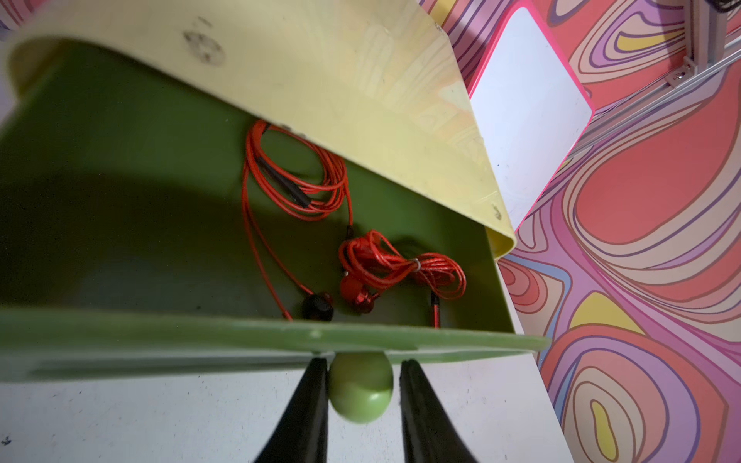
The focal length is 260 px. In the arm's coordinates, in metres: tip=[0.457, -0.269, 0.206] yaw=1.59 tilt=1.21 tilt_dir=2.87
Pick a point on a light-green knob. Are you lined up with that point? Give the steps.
Light-green knob: pixel (361, 373)
Spot straight below the gripper: (372, 373)
Error right in the picture: about -0.011 m
Error up in the picture: about -0.003 m
Picture right, in the arm's axes = (cos(yaw), sin(yaw)) = (cos(1.59), sin(1.59)) = (-0.019, 1.000)
Picture up, in the arm's axes = (-sin(yaw), cos(yaw)) = (-1.000, -0.019)
Move = error right * picture right + error up * picture up = -0.011 * (-0.019, 1.000) + (-0.003) * (-1.000, -0.019) = (0.003, -0.011) m
New position = tip + move = (0.457, -0.269) + (0.003, -0.011) = (0.460, -0.280) m
Distance to move = sqrt(0.003^2 + (-0.011)^2) = 0.011 m
Lined up (within 0.02 m)? 0.011 < 0.02, so yes
